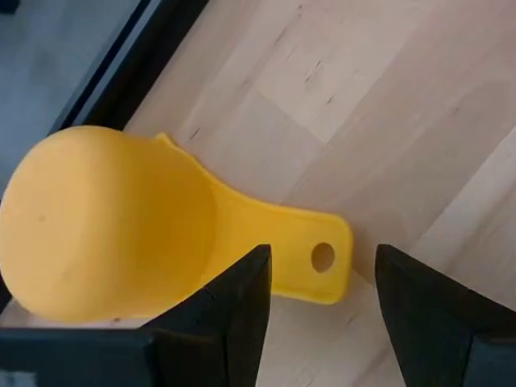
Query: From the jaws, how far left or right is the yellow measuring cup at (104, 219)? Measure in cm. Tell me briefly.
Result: Roughly 6.8 cm left for the yellow measuring cup at (104, 219).
